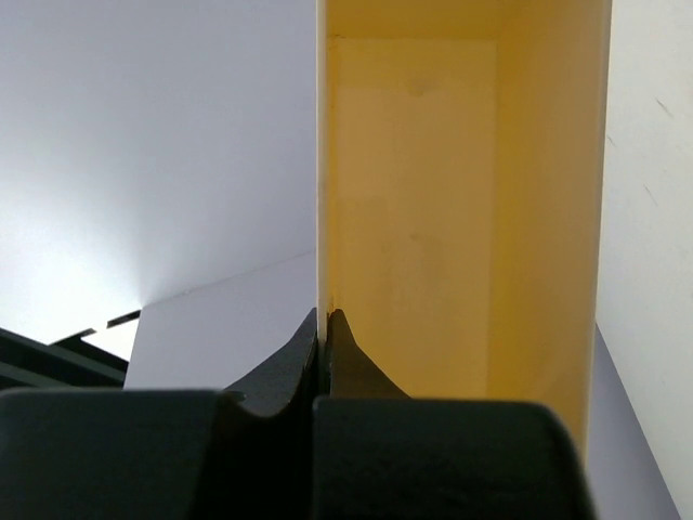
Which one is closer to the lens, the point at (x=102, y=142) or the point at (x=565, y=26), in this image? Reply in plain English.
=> The closer one is the point at (x=565, y=26).
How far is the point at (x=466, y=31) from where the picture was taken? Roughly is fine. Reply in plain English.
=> Maybe 17 cm.
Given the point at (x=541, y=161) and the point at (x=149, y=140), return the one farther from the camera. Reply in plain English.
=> The point at (x=149, y=140), I'd say.
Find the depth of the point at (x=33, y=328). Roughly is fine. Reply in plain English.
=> It's roughly 87 cm from the lens.
